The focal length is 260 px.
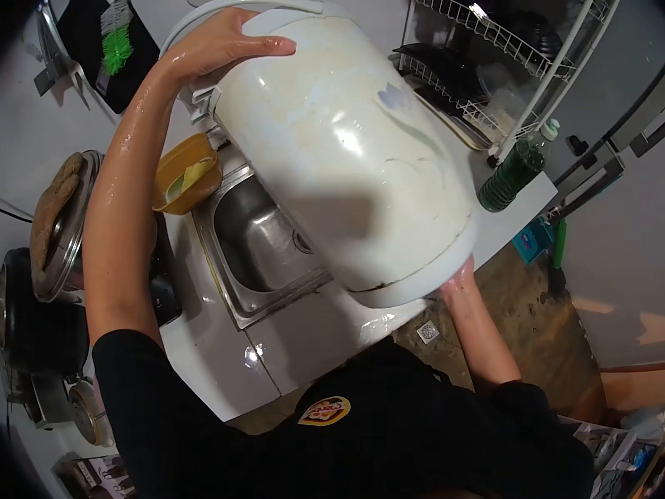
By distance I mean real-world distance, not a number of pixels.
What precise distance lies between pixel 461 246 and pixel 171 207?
1.798 feet

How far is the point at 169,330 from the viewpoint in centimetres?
44.6

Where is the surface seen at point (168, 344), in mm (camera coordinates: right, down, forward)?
(-348, 201, 434)

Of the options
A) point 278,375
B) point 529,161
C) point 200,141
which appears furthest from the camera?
point 200,141

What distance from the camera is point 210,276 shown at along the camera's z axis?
49.2 cm

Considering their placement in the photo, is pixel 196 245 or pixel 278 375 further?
pixel 196 245

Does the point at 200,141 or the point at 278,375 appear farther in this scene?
the point at 200,141

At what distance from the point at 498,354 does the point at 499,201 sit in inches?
13.20

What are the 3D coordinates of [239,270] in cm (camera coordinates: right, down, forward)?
(-23.4, 5.3, 60.9)

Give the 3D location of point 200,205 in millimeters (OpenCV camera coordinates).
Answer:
(-321, -106, 554)

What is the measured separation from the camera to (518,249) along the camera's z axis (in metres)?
1.302

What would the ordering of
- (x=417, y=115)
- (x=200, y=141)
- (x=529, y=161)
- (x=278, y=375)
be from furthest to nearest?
(x=200, y=141) → (x=278, y=375) → (x=529, y=161) → (x=417, y=115)

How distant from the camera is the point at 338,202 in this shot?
0.235m

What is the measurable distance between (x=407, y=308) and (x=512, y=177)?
12.83 inches

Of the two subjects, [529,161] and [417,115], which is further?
[529,161]

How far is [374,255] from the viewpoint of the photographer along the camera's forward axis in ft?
0.836

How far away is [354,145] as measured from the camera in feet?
0.696

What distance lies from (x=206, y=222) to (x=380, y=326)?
0.442 m

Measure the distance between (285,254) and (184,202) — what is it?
0.309 meters

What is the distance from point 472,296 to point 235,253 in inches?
21.47

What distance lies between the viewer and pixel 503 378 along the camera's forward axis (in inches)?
10.97

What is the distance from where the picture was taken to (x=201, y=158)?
0.557 meters

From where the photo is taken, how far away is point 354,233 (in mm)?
247
